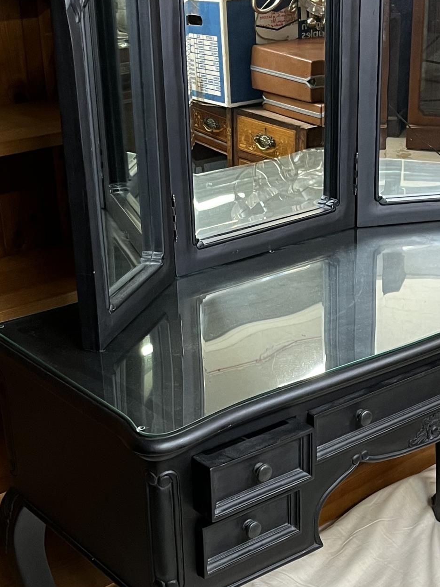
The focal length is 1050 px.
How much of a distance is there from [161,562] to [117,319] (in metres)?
0.41

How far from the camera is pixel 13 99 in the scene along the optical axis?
2146mm

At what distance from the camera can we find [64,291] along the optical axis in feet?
6.80

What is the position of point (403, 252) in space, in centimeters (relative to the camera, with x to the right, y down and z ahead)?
(36, -8, 206)

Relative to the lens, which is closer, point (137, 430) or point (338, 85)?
point (137, 430)

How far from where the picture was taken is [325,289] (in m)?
1.88

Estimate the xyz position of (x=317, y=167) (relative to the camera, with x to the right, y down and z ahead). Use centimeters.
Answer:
(19, -25, 209)

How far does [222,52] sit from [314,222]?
1.32ft

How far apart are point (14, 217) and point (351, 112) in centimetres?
74

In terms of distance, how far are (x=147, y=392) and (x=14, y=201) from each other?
84 centimetres

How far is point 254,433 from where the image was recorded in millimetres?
1544

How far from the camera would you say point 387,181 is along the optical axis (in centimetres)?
217

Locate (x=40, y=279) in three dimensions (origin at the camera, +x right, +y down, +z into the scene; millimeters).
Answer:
(-358, -27, 2115)

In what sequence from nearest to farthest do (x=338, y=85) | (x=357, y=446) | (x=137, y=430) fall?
(x=137, y=430) < (x=357, y=446) < (x=338, y=85)

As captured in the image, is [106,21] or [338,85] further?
[338,85]

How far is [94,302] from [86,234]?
108mm

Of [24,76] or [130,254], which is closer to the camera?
[130,254]

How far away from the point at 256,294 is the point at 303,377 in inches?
13.3

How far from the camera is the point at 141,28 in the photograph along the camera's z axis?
1759 millimetres

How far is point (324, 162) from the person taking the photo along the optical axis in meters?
2.10

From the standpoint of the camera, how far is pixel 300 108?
203 cm

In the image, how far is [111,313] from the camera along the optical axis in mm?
1670

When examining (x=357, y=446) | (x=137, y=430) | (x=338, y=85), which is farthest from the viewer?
(x=338, y=85)
